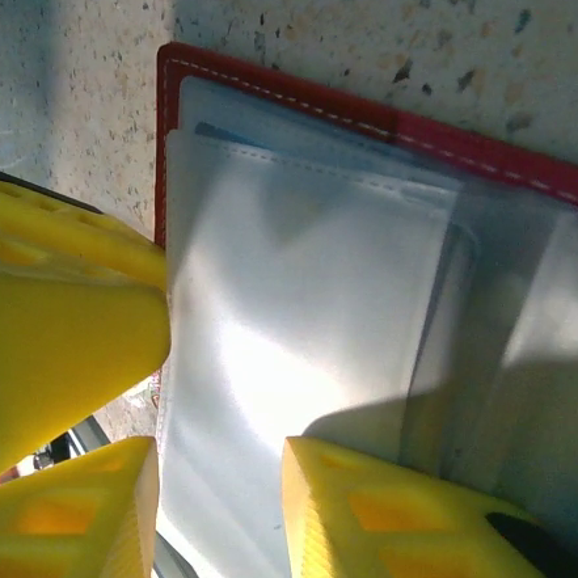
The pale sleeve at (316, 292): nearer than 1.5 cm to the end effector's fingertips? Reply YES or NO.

NO

